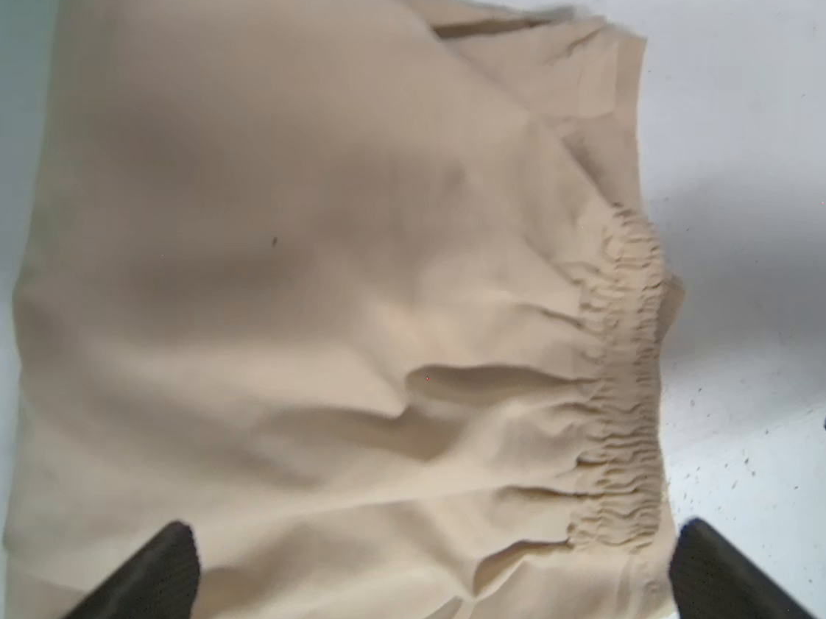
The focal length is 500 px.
Could you estimate how far the beige shorts seen at (326, 289) is from the fingertips of the gripper in centimetres? 8.9 cm.
